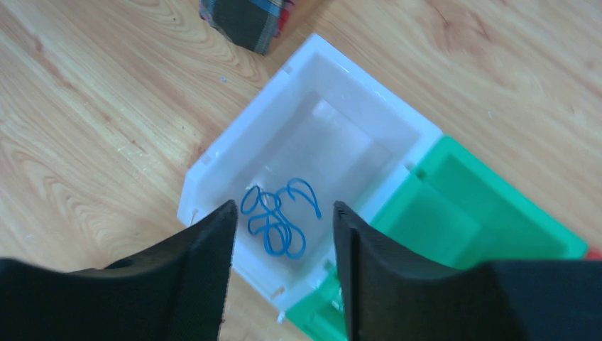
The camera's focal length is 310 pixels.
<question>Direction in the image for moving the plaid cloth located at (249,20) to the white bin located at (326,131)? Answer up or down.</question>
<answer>down</answer>
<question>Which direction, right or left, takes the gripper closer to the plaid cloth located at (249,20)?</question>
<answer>left</answer>
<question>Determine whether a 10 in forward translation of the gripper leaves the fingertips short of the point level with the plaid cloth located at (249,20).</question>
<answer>nope</answer>
